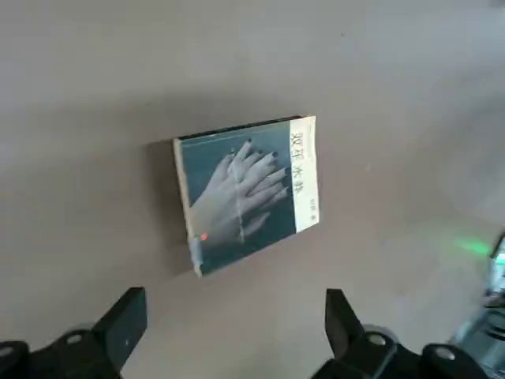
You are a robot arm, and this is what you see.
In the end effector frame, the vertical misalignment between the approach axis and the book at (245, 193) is 0.023 m up.
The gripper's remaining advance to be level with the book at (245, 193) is 0.231 m.
